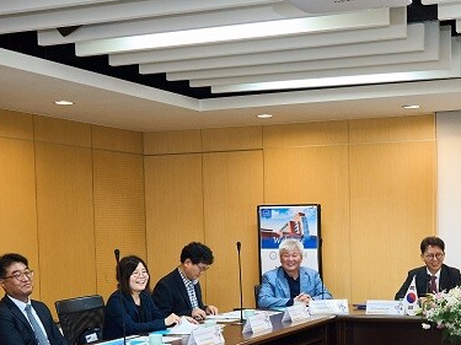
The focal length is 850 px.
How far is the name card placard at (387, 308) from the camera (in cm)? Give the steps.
Edges: (365, 307), (404, 308)
Physical span ≈ 29.5 cm
Apparent span = √((404 − 365)² + (308 − 307)²) = 39 px
Distance from the camera = focal length × physical span / apparent span = 850 × 29.5 / 39 = 642.9 cm
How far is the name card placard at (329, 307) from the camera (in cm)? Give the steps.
Edges: (309, 307), (348, 307)
Physical span ≈ 30.8 cm
Apparent span = 348 − 309 = 39 px
Distance from the camera = focal length × physical span / apparent span = 850 × 30.8 / 39 = 671.3 cm
